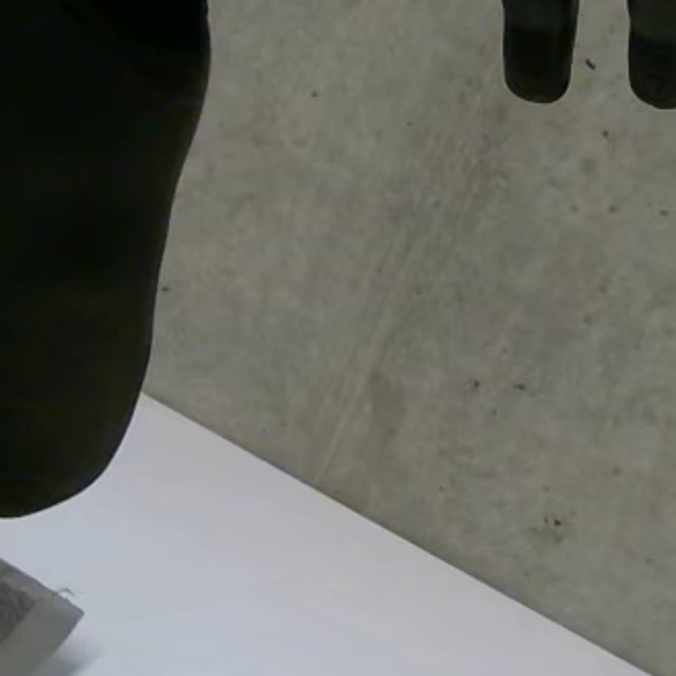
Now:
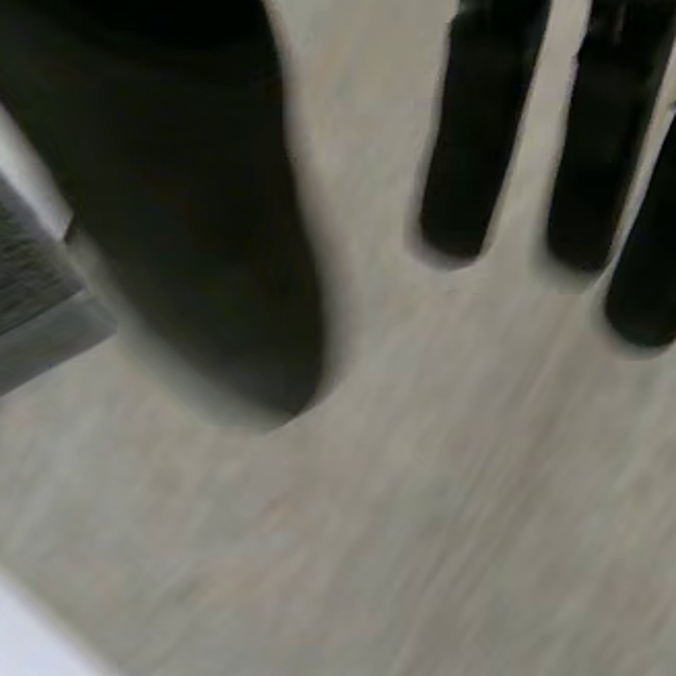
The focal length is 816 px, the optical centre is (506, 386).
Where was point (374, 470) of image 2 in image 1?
[336, 164]
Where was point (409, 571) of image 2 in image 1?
[381, 254]
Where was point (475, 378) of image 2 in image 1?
[428, 69]
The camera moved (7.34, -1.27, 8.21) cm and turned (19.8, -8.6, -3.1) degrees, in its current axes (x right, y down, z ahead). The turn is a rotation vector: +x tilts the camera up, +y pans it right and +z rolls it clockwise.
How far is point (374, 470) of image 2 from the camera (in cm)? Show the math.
Match in image 1: (336, 164)
Lens distortion: small
Corrected for the turn = (336, 164) rotated by (-19.8, 8.6, 3.1) degrees = (469, 448)
Parallax in x = 469 - 374 = 95 px
Pixels from centre = 469 - 506 = -37 px
Depth = (focal length * move right - pixels from centre * move ahead) / parallax = (816 * 7.34 - (-37) * 8.21) / 95 = (5989.44 - (-303.77)) / 95 = 6293.21 / 95 = 66.2 cm
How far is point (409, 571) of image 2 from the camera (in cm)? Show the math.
Match in image 1: (381, 254)
Lens distortion: small
Corrected for the turn = (381, 254) rotated by (-19.8, 8.6, 3.1) degrees = (505, 536)
Parallax in x = 505 - 409 = 96 px
Pixels from centre = 505 - 506 = -1 px
Depth = (focal length * move right - pixels from centre * move ahead) / parallax = (816 * 7.34 - (-1) * 8.21) / 96 = (5989.44 - (-8.21)) / 96 = 5997.65 / 96 = 62.5 cm
